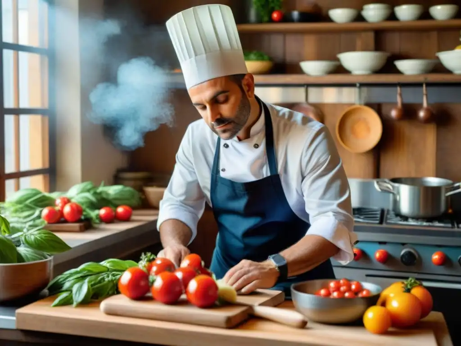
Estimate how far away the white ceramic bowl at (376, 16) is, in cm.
352.1
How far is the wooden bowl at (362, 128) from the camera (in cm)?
376.0
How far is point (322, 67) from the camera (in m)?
3.592
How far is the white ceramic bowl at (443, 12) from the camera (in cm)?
344.3
